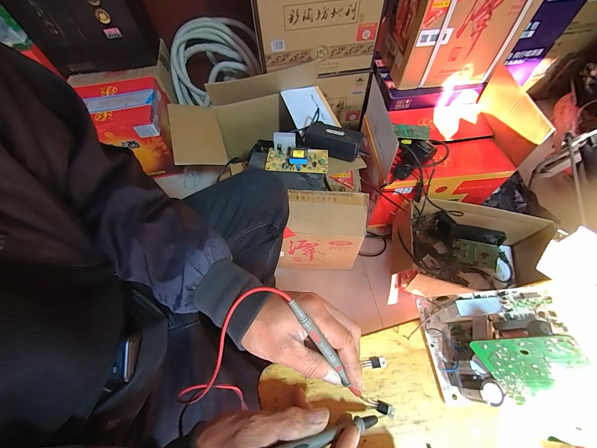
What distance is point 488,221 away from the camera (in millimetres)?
819

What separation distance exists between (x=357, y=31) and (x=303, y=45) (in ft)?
0.549

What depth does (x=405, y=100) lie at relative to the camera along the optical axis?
0.849m

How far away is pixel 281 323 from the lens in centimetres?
25.2

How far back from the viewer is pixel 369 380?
0.950ft

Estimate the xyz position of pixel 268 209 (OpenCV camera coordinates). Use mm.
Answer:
(-61, -30, 525)

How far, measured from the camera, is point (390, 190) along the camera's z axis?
77.9 centimetres

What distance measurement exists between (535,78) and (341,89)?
89.1 centimetres

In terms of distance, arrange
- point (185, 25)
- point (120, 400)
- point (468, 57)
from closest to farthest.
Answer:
point (120, 400), point (468, 57), point (185, 25)

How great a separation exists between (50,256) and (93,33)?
3.408ft

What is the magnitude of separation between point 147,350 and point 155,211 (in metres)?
0.208

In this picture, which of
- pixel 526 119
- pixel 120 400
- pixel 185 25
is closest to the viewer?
pixel 120 400

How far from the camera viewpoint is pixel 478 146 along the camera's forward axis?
806mm

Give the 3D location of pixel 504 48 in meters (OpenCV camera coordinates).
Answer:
(0.609, -0.518, 0.781)

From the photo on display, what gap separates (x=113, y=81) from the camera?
0.966 m

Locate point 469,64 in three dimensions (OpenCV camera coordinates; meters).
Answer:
(0.517, -0.483, 0.802)

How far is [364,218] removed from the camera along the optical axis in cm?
63.2

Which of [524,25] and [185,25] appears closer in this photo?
[524,25]

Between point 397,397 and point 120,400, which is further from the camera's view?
point 120,400

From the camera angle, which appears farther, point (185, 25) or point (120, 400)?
point (185, 25)

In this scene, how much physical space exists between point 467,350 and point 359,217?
378mm

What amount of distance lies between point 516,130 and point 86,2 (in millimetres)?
1325

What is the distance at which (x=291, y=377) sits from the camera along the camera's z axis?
11.57 inches
